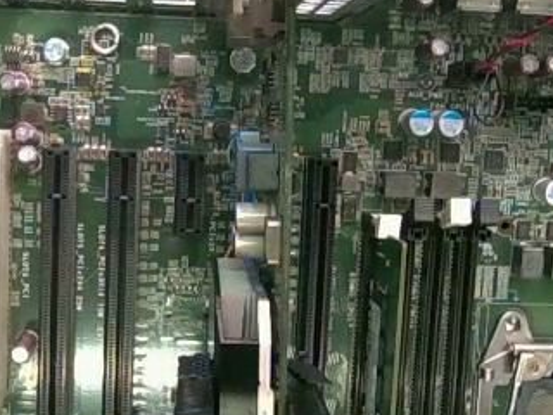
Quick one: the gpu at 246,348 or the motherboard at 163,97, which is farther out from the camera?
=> That's the motherboard.
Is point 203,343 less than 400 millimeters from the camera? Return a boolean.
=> True
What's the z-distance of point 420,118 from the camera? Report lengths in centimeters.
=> I'd estimate 22.0 centimeters.
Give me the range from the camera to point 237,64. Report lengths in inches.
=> Approximately 8.3 inches.
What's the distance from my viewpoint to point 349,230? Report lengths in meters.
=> 0.224 meters.
